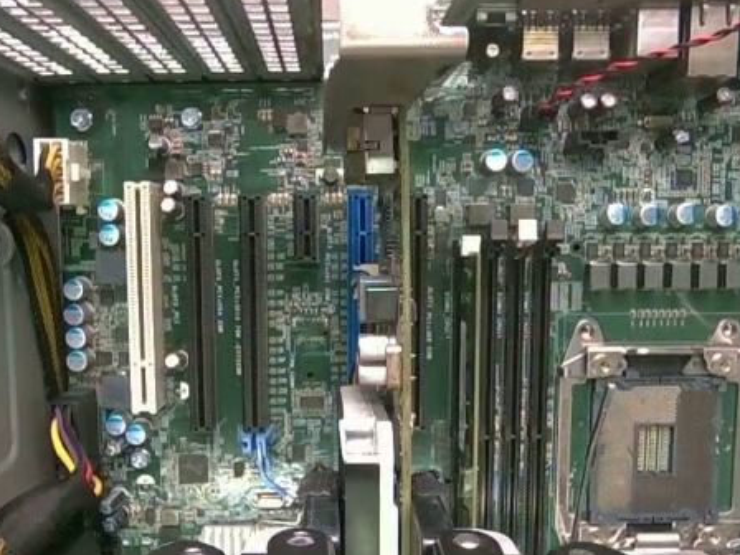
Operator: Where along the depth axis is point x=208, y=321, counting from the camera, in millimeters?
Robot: 246 mm.
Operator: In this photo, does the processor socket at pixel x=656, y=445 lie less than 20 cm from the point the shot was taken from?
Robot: no
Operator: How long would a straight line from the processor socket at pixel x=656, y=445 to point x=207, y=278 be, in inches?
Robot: ~7.4 in
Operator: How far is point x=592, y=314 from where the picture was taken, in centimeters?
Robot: The camera is 25.6 cm from point x=592, y=314.
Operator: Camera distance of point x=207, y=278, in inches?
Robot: It's roughly 9.6 in from the lens.
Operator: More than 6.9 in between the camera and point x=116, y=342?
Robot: yes
